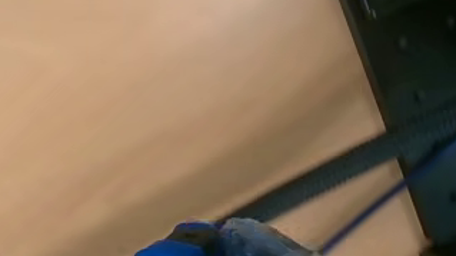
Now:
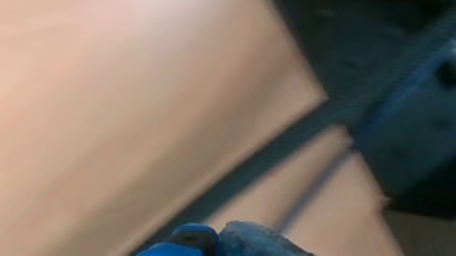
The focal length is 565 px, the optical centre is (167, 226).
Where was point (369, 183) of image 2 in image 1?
[412, 224]
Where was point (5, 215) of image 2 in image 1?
[40, 193]
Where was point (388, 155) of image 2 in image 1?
[440, 199]
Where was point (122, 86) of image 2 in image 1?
[181, 82]
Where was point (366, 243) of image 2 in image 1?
out of view
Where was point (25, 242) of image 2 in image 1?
[55, 224]
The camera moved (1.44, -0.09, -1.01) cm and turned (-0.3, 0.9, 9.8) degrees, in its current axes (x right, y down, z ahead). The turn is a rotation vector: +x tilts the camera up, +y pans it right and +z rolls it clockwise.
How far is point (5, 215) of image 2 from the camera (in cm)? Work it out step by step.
In image 1: (40, 193)
Lens distortion: small
With the camera's turn undone = (40, 193) rotated by (0.3, -0.9, -9.8) degrees = (27, 213)
Disparity in x = 27 − 5 = 22 px
Pixels from centre = 27 − 167 = -140 px
Depth = (focal length × move right − pixels from centre × move ahead) ÷ disparity = (565 × 1.44 − (-140) × (-1.01)) ÷ 22 = (813.6 − 141.4) ÷ 22 = 672.2 ÷ 22 = 30.6 cm
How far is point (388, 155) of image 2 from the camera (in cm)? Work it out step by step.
In image 1: (440, 199)
Lens distortion: small
With the camera's turn undone = (440, 199) rotated by (0.3, -0.9, -9.8) degrees = (421, 151)
Disparity in x = 421 − 388 = 33 px
Pixels from centre = 421 − 167 = 254 px
Depth = (focal length × move right − pixels from centre × move ahead) ÷ disparity = (565 × 1.44 − 254 × (-1.01)) ÷ 33 = (813.6 − (-256.54)) ÷ 33 = 1070.14 ÷ 33 = 32.4 cm
